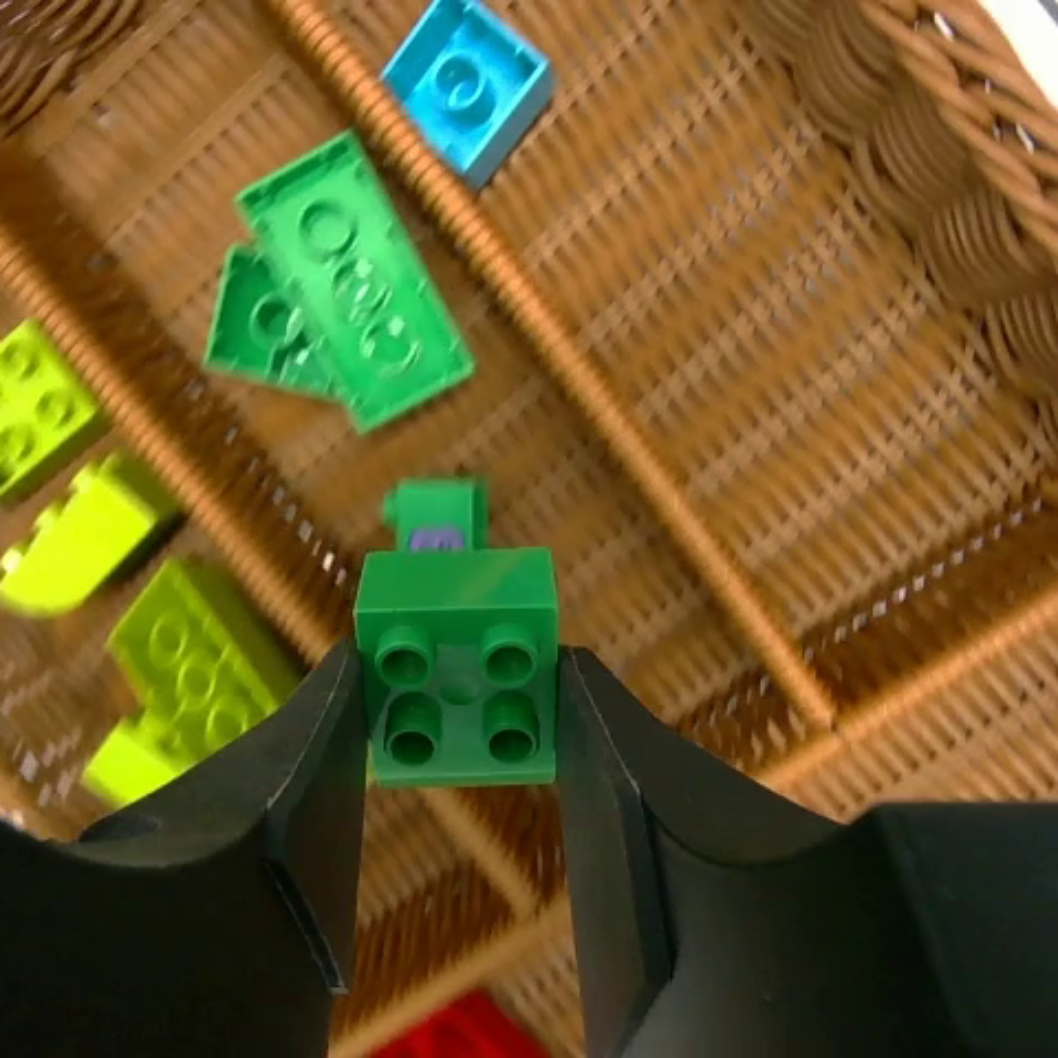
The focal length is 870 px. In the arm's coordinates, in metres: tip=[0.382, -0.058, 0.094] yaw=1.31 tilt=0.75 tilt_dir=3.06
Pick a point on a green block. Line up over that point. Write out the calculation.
Green block: at (455, 627)
Where the gripper would land: (462, 665)
Offset right in the image ≈ 0.003 m
Offset up in the image ≈ 0.010 m
Image right, in the arm's axes = (cos(yaw), sin(yaw)) = (cos(1.31), sin(1.31)) = (0.258, 0.966)
Image up, in the arm's axes = (-sin(yaw), cos(yaw)) = (-0.966, 0.258)
Move = offset right × image right + offset up × image up = 0.003 × (0.258, 0.966) + 0.010 × (-0.966, 0.258) = (-0.009, 0.005) m
Goal = tip + move = (0.382, -0.058) + (-0.009, 0.005) = (0.373, -0.053) m
Length of the move = √((-0.009)² + 0.005²) = 0.010 m
Already lined up (within 0.02 m)? 0.010 < 0.02, so yes
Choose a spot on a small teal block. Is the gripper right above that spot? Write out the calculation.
Small teal block: at (466, 76)
Where the gripper would land: (462, 665)
Offset right in the image ≈ -0.012 m
Offset up in the image ≈ 0.127 m
Image right, in the arm's axes = (cos(yaw), sin(yaw)) = (cos(1.31), sin(1.31)) = (0.258, 0.966)
Image up, in the arm's axes = (-sin(yaw), cos(yaw)) = (-0.966, 0.258)
Move = offset right × image right + offset up × image up = -0.012 × (0.258, 0.966) + 0.127 × (-0.966, 0.258) = (-0.126, 0.021) m
Goal = tip + move = (0.382, -0.058) + (-0.126, 0.021) = (0.256, -0.037) m
Length of the move = √((-0.126)² + 0.021²) = 0.128 m
Lined up (within 0.02 m)? 0.128 ≥ 0.02, so no
